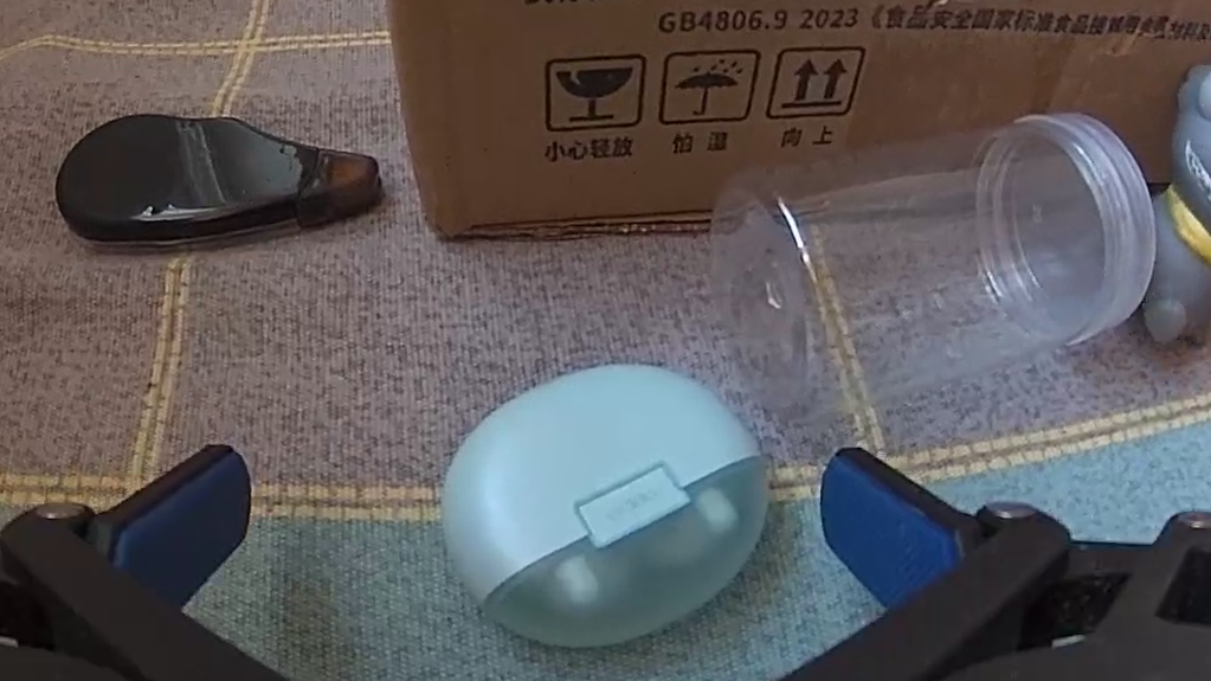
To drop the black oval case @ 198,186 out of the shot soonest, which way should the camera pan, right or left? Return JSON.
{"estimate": "right"}

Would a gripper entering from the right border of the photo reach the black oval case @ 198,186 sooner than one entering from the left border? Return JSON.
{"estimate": "no"}

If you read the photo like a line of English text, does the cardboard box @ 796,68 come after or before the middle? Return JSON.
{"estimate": "after"}

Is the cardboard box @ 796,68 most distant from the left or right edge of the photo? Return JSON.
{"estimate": "left"}

